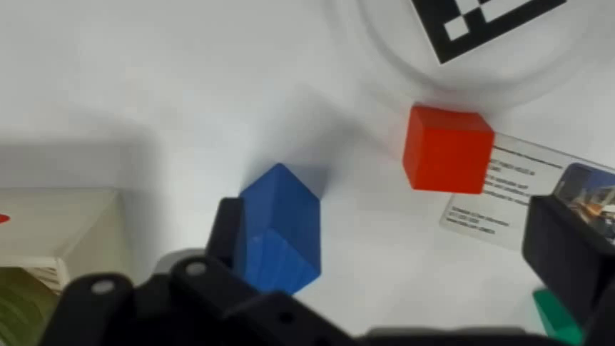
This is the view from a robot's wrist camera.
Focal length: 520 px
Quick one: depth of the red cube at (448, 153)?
215 mm
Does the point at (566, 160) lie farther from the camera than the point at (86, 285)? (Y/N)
Y
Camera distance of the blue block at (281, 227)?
210 mm
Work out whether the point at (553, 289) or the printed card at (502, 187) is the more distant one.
The printed card at (502, 187)
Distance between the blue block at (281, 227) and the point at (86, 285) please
110 mm
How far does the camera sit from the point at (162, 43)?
228 mm
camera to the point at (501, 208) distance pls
259 mm
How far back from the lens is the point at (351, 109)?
240 mm
